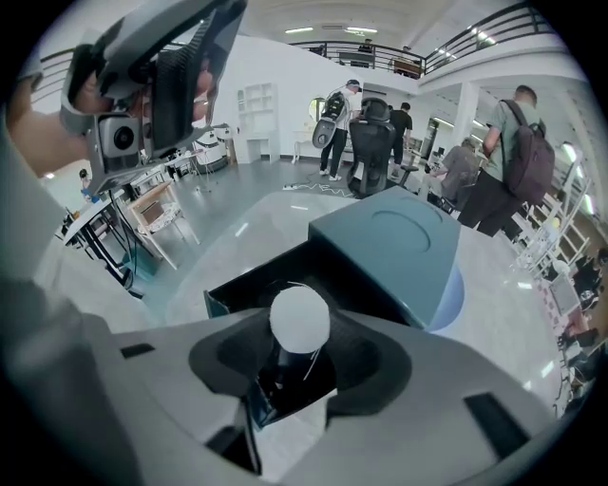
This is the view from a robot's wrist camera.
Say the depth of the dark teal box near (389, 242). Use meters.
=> 0.15 m
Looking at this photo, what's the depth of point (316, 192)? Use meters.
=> 2.17 m
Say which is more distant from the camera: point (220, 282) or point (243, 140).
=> point (243, 140)
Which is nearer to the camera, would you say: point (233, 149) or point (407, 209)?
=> point (407, 209)
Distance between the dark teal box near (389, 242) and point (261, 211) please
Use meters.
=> 0.32 m
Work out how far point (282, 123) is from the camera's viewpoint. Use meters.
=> 2.91 m
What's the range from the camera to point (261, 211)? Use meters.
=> 0.38 m
